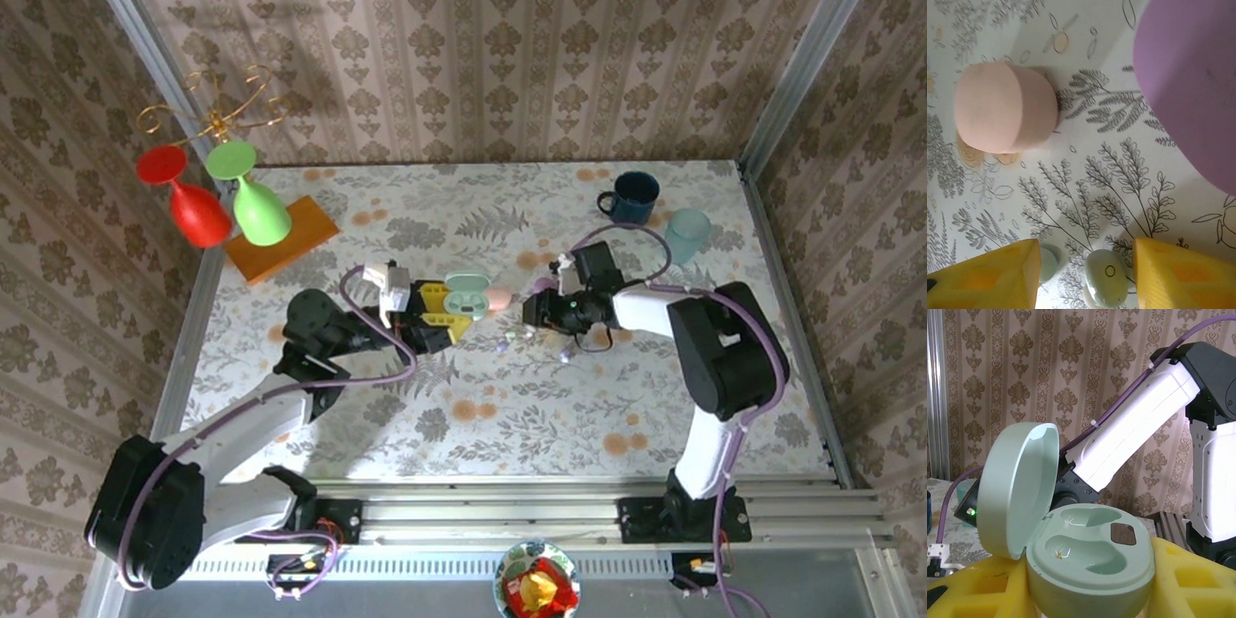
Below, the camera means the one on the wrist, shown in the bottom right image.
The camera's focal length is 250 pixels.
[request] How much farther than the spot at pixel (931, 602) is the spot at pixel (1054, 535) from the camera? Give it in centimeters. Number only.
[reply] 2.3
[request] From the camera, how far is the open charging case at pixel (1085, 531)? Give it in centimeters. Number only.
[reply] 8.3
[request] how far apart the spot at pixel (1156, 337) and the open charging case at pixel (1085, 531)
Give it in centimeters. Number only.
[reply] 67.9
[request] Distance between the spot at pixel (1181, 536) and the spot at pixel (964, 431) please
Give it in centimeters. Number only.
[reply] 71.4
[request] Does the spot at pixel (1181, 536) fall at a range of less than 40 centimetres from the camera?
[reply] No
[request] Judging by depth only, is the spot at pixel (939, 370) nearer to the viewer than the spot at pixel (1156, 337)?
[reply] No
